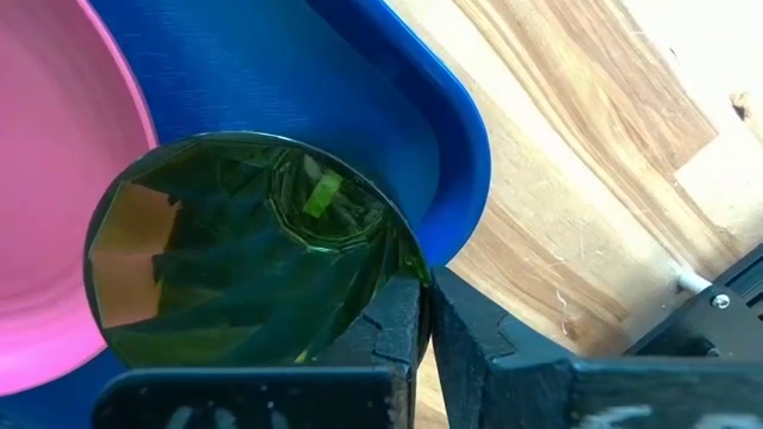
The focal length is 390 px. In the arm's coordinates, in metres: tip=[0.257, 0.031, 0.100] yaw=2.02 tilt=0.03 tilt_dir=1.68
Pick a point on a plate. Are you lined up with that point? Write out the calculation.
Plate: at (49, 179)
Where the gripper would land: (401, 176)
Gap right in the image ~ -0.175 m
Gap up in the image ~ 0.006 m
Image right, in the arm's axes = (cos(yaw), sin(yaw)) = (cos(2.02), sin(2.02)) = (-0.434, 0.901)
Image up, in the arm's axes = (-sin(yaw), cos(yaw)) = (-0.901, -0.434)
Move = gap right * image right + gap up * image up = -0.175 * (-0.434, 0.901) + 0.006 * (-0.901, -0.434) = (0.071, -0.160) m
Target = tip + move = (0.257, 0.031) + (0.071, -0.160) = (0.328, -0.129) m
Length of the move = sqrt(0.071**2 + (-0.160)**2) = 0.175 m
Lined up (within 0.02 m)? 0.175 >= 0.02, so no
